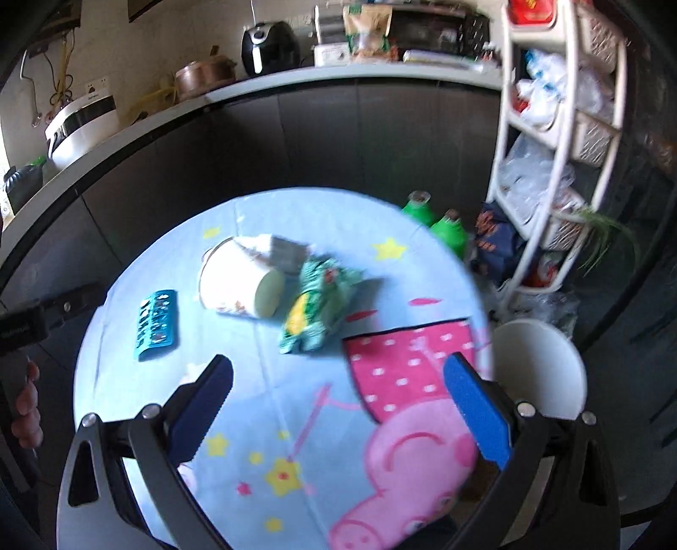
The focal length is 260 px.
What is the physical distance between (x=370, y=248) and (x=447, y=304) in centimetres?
12.2

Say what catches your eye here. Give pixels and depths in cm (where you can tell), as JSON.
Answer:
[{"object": "crumpled white paper", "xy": [279, 250], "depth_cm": 28.4}, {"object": "white paper cup", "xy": [237, 286], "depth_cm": 23.6}, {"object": "white shelf rack", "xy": [549, 148]}, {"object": "light blue cartoon cloth", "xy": [237, 203], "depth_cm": 46.0}, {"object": "white bin", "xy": [539, 368], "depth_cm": 33.9}, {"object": "green snack wrapper", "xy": [320, 305], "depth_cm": 22.0}]

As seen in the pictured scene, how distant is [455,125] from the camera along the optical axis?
0.81 metres

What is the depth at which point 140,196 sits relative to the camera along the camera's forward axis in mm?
592

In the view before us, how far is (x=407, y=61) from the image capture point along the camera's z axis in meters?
0.72

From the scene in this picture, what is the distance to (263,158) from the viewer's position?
1.00m

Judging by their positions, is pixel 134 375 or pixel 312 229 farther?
pixel 312 229

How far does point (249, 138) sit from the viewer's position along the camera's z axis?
0.94 metres

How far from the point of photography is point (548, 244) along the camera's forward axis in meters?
0.56

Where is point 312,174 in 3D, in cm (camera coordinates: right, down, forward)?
(-11.5, -45.4, 104.4)

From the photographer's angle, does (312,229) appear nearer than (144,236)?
Yes

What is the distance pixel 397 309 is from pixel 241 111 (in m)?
1.04

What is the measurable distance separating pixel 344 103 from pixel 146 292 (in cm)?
90.1

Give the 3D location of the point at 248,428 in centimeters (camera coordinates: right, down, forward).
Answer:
(-7.7, 12.5, 18.6)

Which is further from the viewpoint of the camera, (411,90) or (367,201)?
(411,90)

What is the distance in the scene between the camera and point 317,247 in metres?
0.34

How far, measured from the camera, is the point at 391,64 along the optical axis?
667mm
